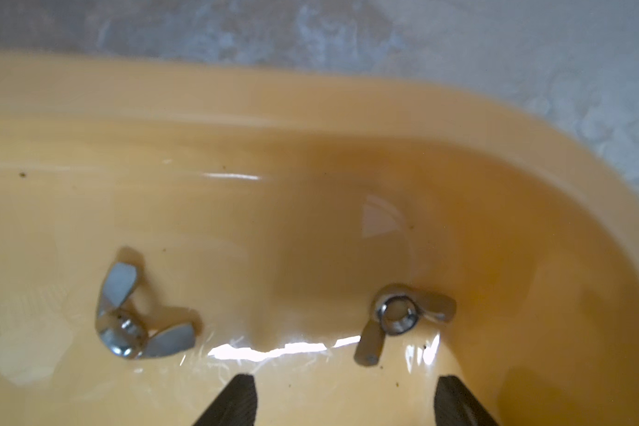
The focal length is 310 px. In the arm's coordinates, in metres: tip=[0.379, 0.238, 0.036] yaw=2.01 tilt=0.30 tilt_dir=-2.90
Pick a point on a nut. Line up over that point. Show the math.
Nut: at (403, 319)
Spot straight below the gripper: (345, 358)
Error right in the picture ≈ 0.019 m
Error up in the picture ≈ 0.015 m
Picture right, in the arm's axes = (cos(yaw), sin(yaw)) = (cos(2.01), sin(2.01)) = (-0.425, 0.905)
Picture up, in the arm's axes = (-sin(yaw), cos(yaw)) = (-0.905, -0.425)
Move = error right × picture right + error up × picture up = 0.019 × (-0.425, 0.905) + 0.015 × (-0.905, -0.425) = (-0.022, 0.011) m
New position = tip + move = (0.379, 0.238) + (-0.022, 0.011) = (0.357, 0.249) m
Length of the move = √((-0.022)² + 0.011²) = 0.025 m
Lined up before moving (within 0.02 m)? 0.025 ≥ 0.02, so no
